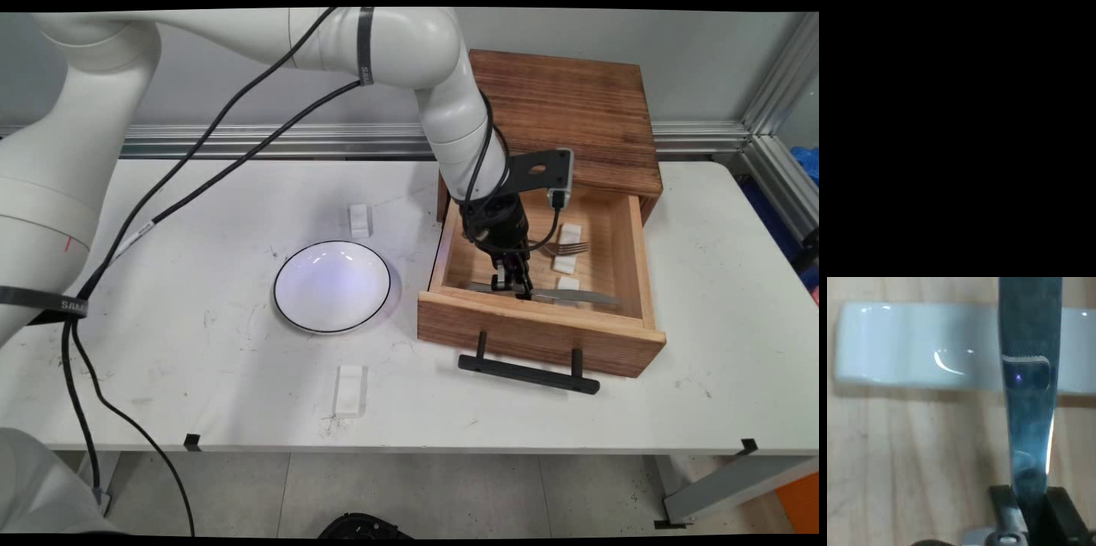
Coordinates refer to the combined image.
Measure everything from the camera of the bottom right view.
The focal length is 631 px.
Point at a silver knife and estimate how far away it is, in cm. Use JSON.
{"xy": [1032, 314], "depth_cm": 17.5}
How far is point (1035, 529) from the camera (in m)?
0.177
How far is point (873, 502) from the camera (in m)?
0.241
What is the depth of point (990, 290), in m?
0.257
